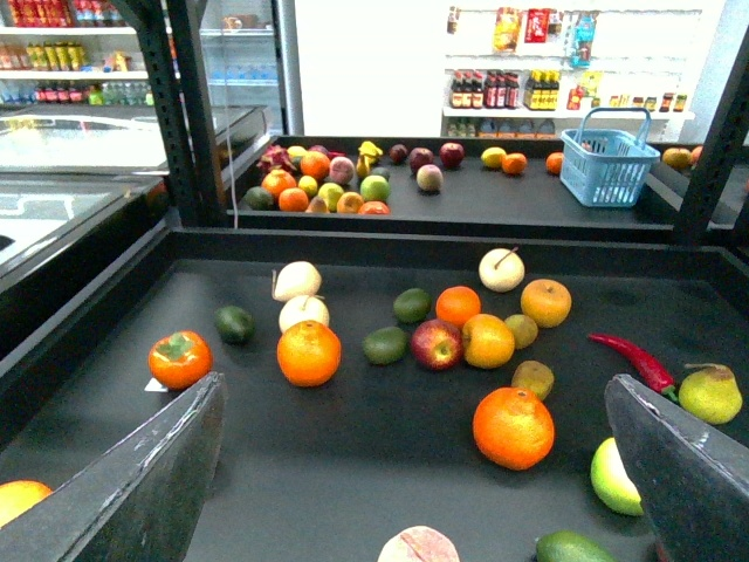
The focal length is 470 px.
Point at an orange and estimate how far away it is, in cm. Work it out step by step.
Position in the image: (514, 427)
Edge pixels: (481, 452), (544, 405)
Size in pixels = sqrt((544 - 481)^2 + (452 - 405)^2) = 79 px
Actual size: about 9.9 cm
Depth = focal length * actual size / size in pixels = 470 * 9.9 / 79 = 58.9 cm
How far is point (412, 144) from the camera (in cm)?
183.3
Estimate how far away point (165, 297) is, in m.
0.938
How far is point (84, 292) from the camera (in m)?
0.807
